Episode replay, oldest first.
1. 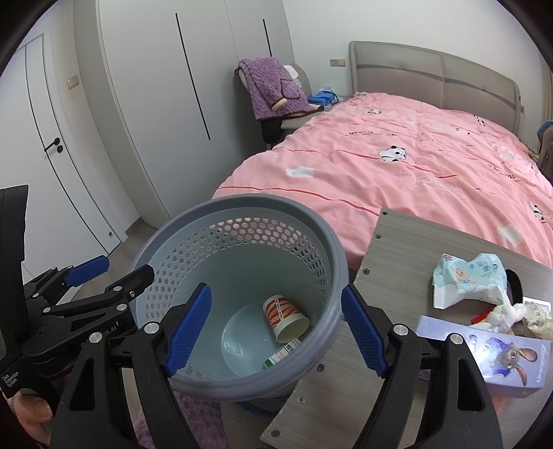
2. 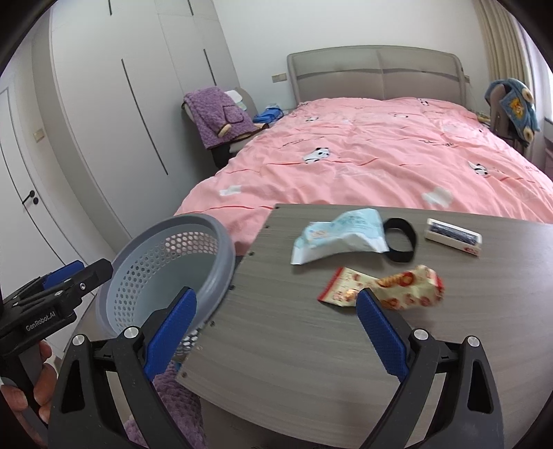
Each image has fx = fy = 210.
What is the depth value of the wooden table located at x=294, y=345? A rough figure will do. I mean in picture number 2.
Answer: I'd estimate 7 inches.
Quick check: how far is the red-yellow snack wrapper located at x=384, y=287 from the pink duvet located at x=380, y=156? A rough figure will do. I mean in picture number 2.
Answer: The distance is about 21 inches.
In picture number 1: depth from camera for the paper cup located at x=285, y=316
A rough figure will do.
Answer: About 14 inches from the camera.
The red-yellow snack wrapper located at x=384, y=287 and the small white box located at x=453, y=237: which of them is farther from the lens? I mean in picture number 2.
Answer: I think the small white box.
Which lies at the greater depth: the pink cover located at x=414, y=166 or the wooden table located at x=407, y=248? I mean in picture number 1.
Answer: Farther: the pink cover
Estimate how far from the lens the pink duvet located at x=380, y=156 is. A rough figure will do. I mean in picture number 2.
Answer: Maybe 22 inches.
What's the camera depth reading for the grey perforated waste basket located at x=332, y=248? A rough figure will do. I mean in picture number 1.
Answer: About 8 inches.
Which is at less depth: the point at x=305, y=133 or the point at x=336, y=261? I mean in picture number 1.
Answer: The point at x=336, y=261 is closer.
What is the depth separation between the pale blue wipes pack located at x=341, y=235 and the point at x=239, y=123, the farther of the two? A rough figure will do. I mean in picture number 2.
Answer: 47 inches behind.
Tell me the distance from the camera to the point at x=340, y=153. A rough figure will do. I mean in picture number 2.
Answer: Approximately 26 inches.
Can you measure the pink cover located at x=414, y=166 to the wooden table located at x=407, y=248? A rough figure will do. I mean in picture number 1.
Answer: Looks like 16 inches.
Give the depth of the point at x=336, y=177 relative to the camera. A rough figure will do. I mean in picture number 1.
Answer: 19 inches.
